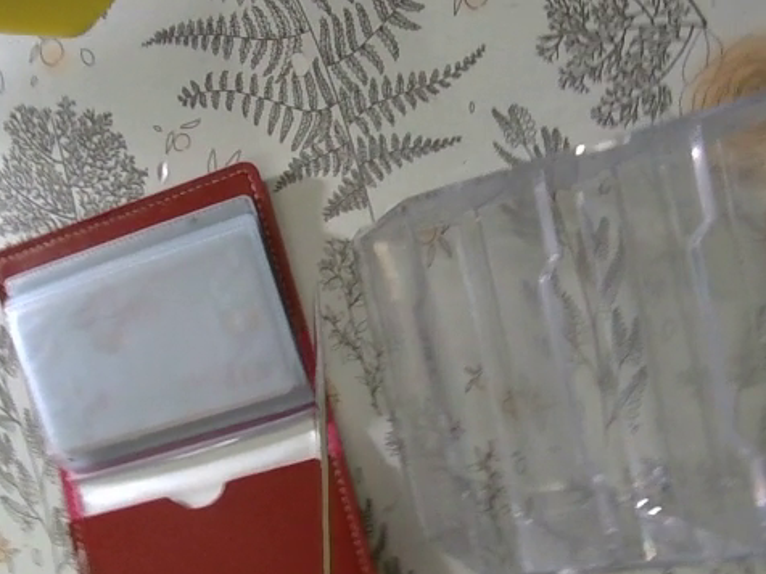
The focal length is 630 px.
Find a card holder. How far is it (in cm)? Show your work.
Location: (192, 483)
Opposite edges: (55, 454), (311, 380)
Size in the image = √((311 - 55)² + (454 - 380)²) = 266 px
Actual size ≈ 9.4 cm
Depth = focal length · actual size / size in the image = 630 · 9.4 / 266 = 22.3 cm
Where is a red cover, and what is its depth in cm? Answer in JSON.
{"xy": [171, 571], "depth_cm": 22.0}
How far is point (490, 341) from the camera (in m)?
0.20
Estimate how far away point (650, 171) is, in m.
0.19
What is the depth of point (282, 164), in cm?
20.9
